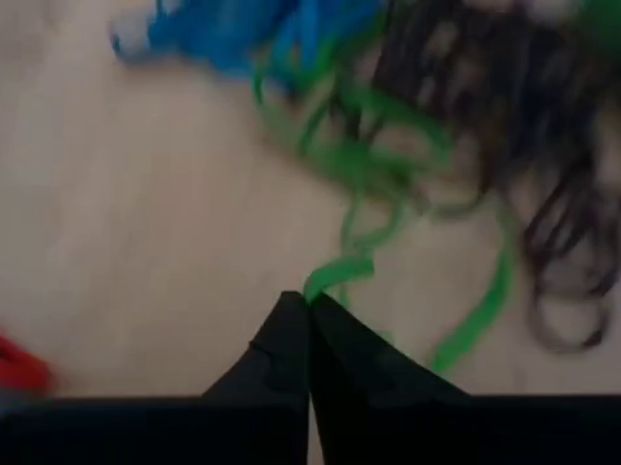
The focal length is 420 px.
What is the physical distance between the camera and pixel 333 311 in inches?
3.61

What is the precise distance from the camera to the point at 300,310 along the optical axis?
3.62 inches

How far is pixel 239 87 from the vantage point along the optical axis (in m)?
0.18

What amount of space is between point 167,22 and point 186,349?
0.14 m

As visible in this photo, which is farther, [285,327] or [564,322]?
[564,322]

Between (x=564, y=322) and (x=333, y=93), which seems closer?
(x=564, y=322)

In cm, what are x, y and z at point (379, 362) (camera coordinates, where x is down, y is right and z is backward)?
(2.1, 1.1, -6.9)

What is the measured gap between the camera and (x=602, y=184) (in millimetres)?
166

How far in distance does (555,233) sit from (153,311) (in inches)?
5.75

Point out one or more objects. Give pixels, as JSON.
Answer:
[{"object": "green band", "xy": [331, 277]}]

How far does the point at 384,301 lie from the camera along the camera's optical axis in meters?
0.15

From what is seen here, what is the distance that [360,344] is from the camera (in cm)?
7.5

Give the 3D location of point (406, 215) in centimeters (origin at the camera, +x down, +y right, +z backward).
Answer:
(-0.6, 3.5, -15.9)

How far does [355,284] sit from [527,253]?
0.06 meters

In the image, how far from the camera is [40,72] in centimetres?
17.7

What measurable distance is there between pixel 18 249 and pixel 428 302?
5.92 inches

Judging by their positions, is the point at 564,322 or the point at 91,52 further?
the point at 91,52

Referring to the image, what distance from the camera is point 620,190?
166 millimetres
